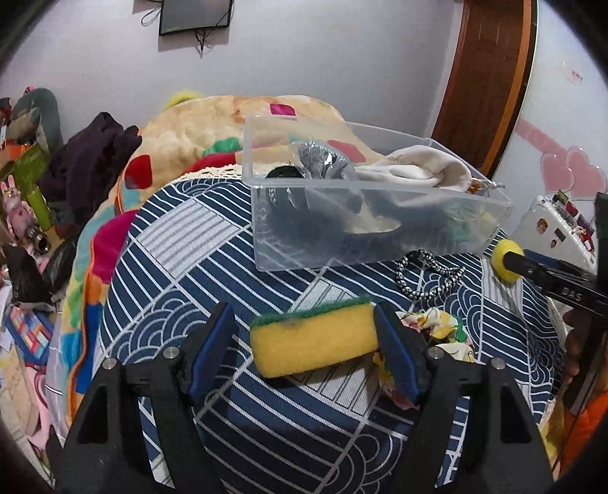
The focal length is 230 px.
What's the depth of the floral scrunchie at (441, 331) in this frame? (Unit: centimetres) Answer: Around 12.1 centimetres.
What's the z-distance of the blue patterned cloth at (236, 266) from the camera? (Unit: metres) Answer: Around 0.159 metres.
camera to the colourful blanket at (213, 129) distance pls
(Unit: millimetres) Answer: Around 518 millimetres.
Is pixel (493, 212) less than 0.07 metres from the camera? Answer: No.
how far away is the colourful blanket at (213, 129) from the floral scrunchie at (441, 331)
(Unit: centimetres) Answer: Around 62.1 centimetres.
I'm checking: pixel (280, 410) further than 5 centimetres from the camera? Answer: Yes.
